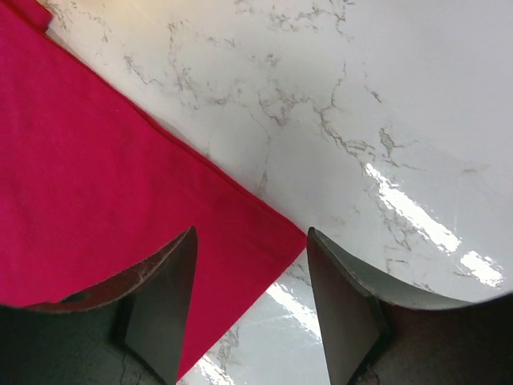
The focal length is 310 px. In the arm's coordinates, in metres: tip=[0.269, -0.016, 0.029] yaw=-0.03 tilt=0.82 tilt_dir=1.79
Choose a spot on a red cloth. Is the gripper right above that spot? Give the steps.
Red cloth: pixel (100, 186)
Where the gripper would land: (260, 229)
Gap right in the image ≈ -0.098 m
Gap up in the image ≈ 0.022 m
Image right, in the arm's axes = (cos(yaw), sin(yaw)) = (cos(-0.03), sin(-0.03)) = (1.000, -0.030)
Image up, in the arm's axes = (-sin(yaw), cos(yaw)) = (0.030, 1.000)
Move = gap right · image right + gap up · image up = -0.098 · (1.000, -0.030) + 0.022 · (0.030, 1.000) = (-0.097, 0.025) m
Target = tip + move = (0.269, -0.016) + (-0.097, 0.025) = (0.172, 0.009) m
Length of the move = √((-0.097)² + 0.025²) = 0.100 m
Lined up (within 0.02 m)? 0.100 ≥ 0.02, so no
